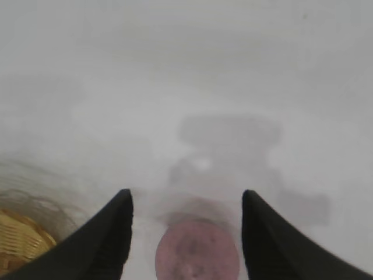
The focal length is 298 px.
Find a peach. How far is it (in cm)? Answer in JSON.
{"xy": [197, 252], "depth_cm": 22.2}
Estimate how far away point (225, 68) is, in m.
0.25
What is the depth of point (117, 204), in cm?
10.3
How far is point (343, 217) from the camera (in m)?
0.23
